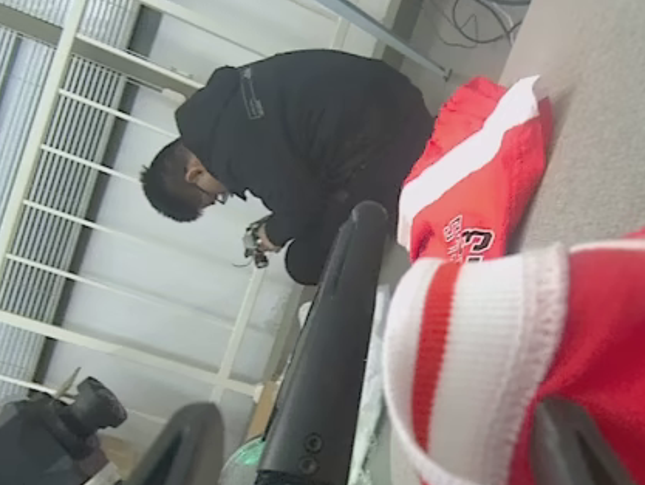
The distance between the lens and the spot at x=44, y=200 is 9.1 feet.
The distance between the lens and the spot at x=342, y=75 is 6.9 feet.
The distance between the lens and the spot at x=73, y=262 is 9.3 feet.
